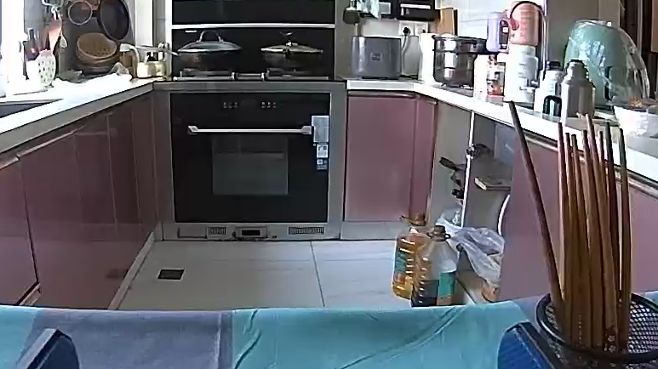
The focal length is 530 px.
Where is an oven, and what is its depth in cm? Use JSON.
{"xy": [256, 153], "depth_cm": 248.1}
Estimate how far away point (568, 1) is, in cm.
167.4
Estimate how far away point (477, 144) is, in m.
1.788
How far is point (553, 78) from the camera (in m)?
1.415
